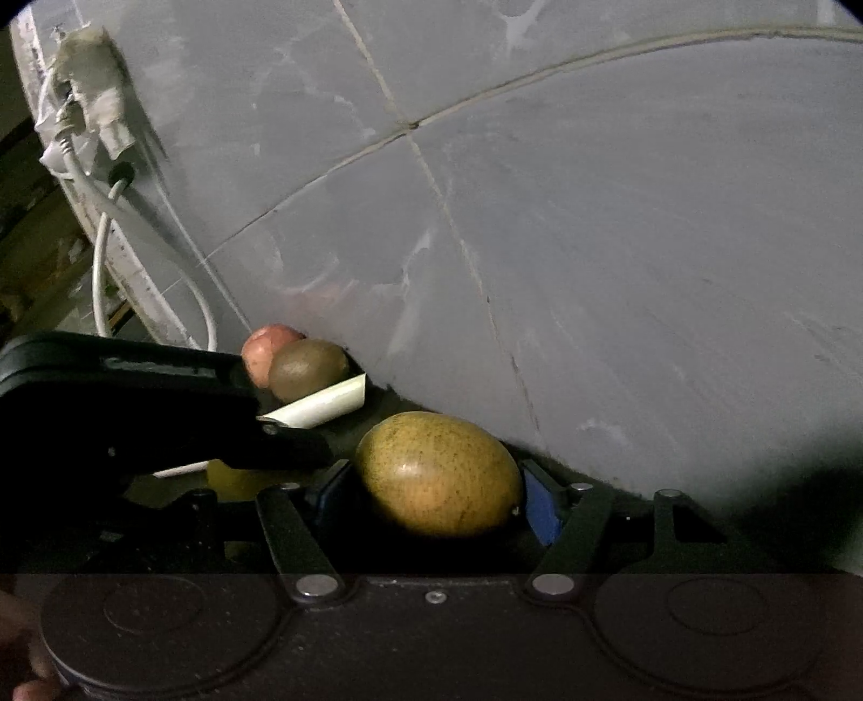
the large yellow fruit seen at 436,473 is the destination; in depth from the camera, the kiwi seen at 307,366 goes closer
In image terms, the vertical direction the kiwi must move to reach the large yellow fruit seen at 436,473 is down.
